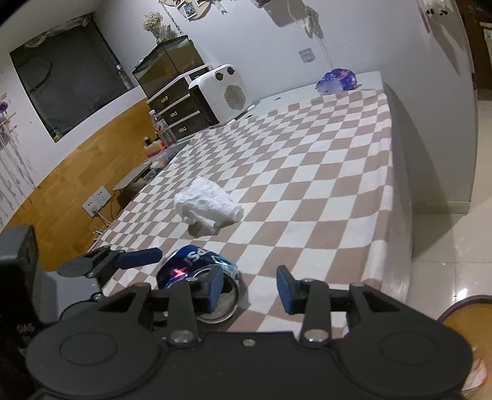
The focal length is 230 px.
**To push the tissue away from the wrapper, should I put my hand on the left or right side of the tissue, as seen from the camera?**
right

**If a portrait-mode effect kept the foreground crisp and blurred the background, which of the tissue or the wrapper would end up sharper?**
the tissue

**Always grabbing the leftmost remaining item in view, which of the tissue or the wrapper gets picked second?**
the wrapper

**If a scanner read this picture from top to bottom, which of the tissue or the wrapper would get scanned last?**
the tissue

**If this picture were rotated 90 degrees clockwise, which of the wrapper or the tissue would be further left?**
the tissue

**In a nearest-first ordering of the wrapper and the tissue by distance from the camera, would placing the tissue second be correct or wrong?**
wrong

